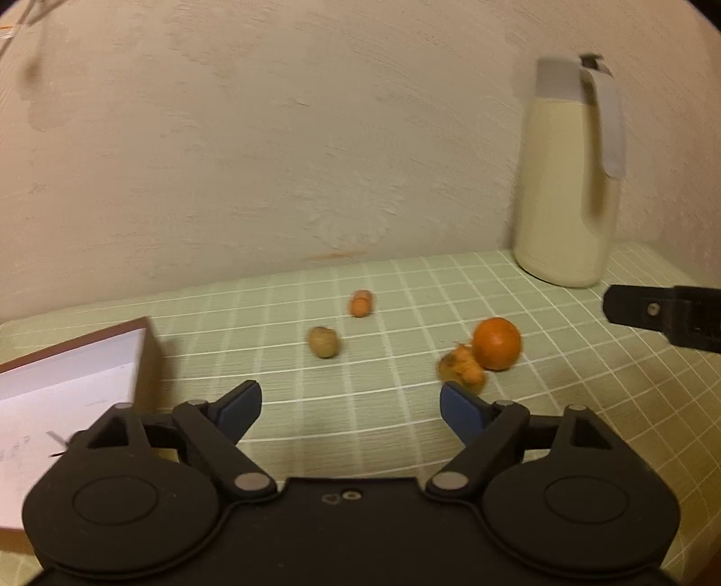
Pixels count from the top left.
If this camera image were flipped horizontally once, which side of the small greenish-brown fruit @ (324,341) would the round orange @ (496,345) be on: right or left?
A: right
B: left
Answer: B
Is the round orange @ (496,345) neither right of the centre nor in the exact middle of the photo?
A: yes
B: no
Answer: B
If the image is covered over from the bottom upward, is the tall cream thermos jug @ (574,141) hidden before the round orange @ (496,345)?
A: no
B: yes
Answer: A
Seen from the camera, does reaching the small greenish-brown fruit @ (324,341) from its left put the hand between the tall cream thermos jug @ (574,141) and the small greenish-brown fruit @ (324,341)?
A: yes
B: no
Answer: B
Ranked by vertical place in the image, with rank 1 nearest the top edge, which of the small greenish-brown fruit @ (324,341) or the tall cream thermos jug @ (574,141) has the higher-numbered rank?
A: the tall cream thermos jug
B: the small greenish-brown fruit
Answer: B
